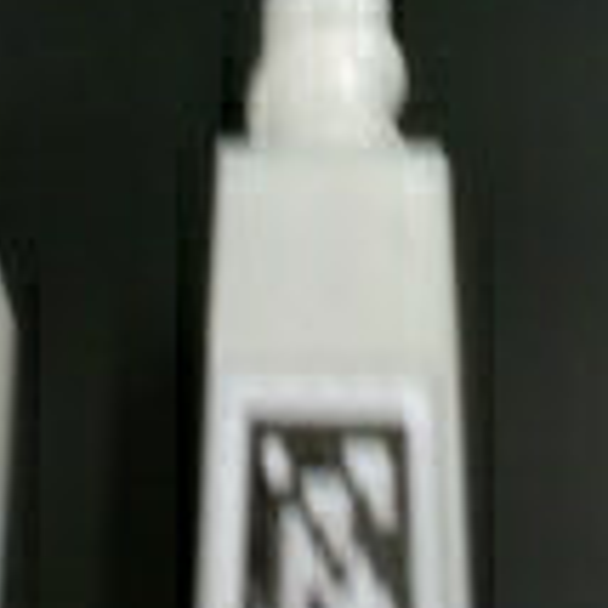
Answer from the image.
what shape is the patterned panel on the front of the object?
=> it looks rectangular.
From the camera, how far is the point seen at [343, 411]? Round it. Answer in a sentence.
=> That's 4 inches.
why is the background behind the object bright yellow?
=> it isn't yellow, the background is very dark, close to black.
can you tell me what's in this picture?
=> it's a blurry close-up of a white, block-like object with a narrower rounded top and a dark and white patterned panel on its front, against a dark background.
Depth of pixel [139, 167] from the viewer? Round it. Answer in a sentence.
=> It's roughly 6 inches from the lens.
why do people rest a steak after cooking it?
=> resting lets the juices settle so less runs out when you cut it.
